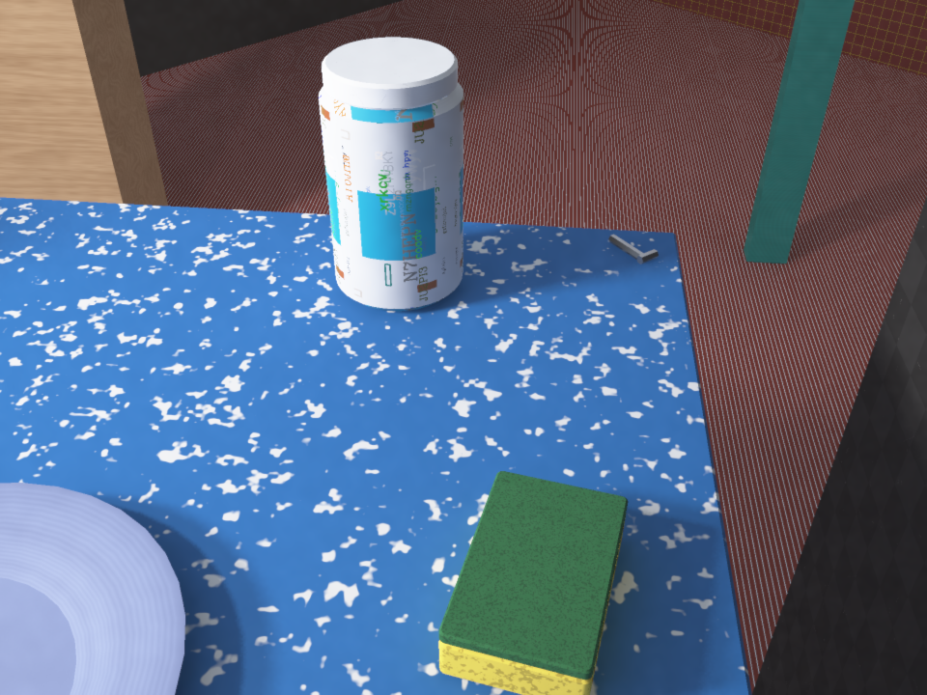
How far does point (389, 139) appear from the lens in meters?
0.508

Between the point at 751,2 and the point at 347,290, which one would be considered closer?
the point at 347,290

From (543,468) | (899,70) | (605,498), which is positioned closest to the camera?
(605,498)

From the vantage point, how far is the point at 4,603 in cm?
40.3

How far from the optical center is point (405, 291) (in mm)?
570

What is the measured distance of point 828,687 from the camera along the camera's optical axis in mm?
779

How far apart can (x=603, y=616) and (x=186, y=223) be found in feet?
1.462

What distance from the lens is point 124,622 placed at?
1.271 feet

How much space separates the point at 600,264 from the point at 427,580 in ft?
0.954

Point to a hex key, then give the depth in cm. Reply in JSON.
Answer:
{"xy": [632, 250], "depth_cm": 63.6}

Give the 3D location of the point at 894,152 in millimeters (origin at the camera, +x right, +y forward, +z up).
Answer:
(1253, 2667, 568)

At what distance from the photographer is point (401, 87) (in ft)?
1.622

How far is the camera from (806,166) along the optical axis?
2.026 m

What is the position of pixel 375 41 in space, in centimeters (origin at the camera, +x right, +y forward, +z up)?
(-5.3, 54.7, 18.3)

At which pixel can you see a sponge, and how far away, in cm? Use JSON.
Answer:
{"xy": [534, 588], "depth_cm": 38.1}

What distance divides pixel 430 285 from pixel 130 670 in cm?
28.9

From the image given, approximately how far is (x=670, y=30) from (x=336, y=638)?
3.473 metres

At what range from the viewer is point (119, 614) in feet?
1.282

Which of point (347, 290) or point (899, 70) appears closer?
point (347, 290)
